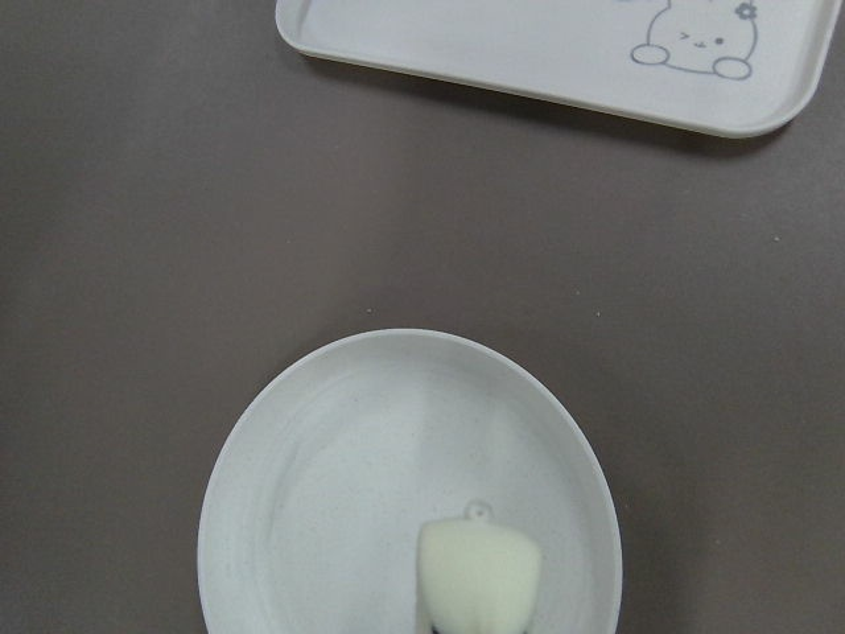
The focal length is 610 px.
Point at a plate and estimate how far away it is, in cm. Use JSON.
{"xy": [391, 428], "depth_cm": 31.4}
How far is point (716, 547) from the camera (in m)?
0.27
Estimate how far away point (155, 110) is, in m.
0.41
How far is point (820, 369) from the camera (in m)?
0.27
